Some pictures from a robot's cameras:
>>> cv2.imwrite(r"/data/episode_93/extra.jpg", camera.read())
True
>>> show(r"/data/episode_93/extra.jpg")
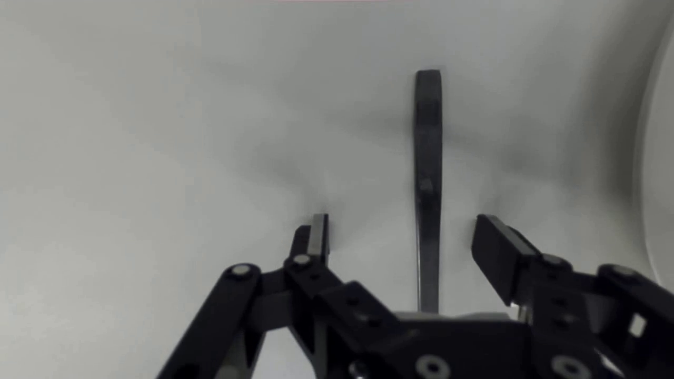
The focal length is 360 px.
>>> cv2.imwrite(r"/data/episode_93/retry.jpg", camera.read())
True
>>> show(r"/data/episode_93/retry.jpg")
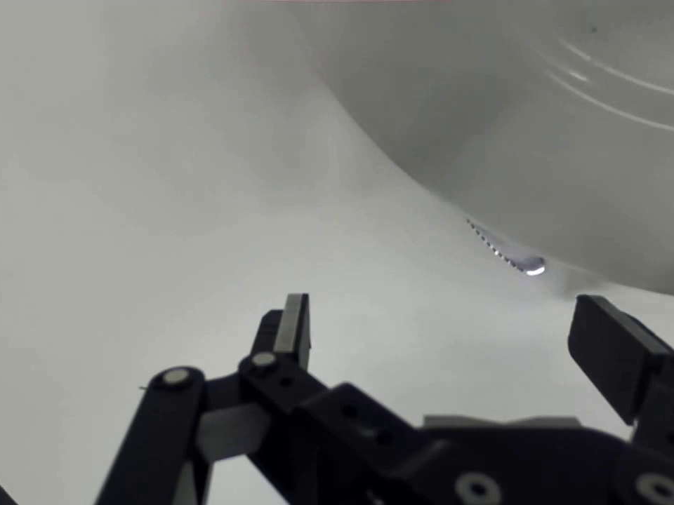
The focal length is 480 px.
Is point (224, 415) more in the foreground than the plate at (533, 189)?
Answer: yes
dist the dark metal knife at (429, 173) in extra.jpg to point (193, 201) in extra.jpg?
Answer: 10.6 cm
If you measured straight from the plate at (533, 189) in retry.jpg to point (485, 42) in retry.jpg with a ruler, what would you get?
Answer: 4.6 cm
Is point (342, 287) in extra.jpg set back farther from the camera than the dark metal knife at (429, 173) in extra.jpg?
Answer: no
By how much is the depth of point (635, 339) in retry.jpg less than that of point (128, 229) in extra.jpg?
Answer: 4.2 cm
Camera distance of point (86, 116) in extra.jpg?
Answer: 15.5 cm
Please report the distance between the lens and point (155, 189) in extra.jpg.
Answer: 16.1 cm
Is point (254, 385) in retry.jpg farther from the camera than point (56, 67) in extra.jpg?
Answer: no
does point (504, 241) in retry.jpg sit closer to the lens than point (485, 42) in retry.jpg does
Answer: no
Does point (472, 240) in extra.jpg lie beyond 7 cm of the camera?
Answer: yes
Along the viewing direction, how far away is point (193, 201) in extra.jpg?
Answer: 16.2 cm
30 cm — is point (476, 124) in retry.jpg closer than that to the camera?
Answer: yes
